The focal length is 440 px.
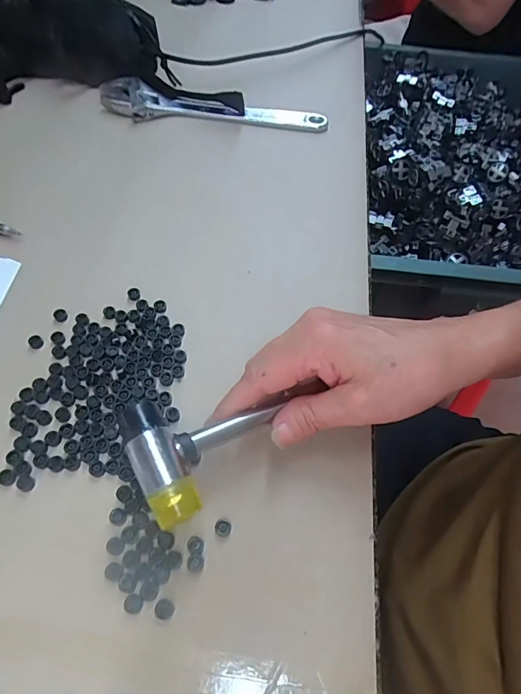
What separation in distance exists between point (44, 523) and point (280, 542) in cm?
13.4

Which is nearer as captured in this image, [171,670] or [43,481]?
[171,670]

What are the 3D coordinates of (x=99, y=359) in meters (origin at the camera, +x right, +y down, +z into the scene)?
(-0.111, 0.009, 0.307)

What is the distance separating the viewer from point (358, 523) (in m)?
0.258

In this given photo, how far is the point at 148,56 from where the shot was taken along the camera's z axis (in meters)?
0.483

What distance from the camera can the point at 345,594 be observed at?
23.8 cm

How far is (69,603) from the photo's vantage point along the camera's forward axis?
23.0 centimetres

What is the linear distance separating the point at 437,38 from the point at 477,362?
0.773 meters

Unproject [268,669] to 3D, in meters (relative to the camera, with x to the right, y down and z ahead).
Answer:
(0.004, 0.159, 0.218)

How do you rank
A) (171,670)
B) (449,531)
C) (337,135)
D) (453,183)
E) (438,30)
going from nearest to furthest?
(171,670), (449,531), (337,135), (453,183), (438,30)

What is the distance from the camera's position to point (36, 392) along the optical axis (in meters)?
0.291

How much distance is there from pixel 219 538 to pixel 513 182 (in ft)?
1.884

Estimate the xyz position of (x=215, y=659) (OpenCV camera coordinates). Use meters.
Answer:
(-0.022, 0.155, 0.220)

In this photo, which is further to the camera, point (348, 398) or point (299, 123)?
point (299, 123)

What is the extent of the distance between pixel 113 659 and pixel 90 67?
21.48 inches

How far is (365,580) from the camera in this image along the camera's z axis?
24.2cm

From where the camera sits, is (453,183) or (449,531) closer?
(449,531)

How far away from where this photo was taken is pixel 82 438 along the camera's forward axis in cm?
27.6

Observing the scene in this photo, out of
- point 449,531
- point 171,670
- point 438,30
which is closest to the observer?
point 171,670

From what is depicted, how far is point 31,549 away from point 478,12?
915 mm

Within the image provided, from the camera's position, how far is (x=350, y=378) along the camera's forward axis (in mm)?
228

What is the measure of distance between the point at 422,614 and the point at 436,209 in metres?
0.432

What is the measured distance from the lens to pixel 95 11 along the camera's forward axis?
474mm
